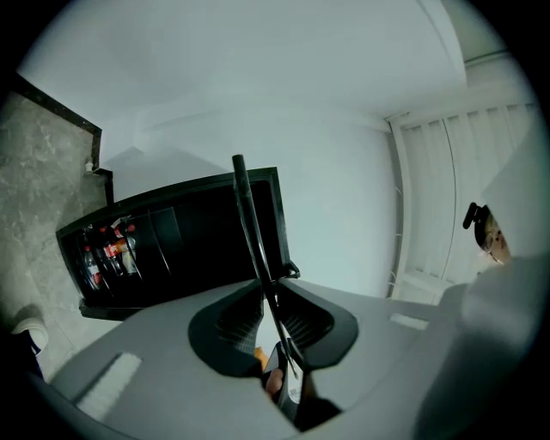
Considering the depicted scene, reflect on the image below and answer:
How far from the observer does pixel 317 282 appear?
83.0 cm

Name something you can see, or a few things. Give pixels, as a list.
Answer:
- fridge (198, 241)
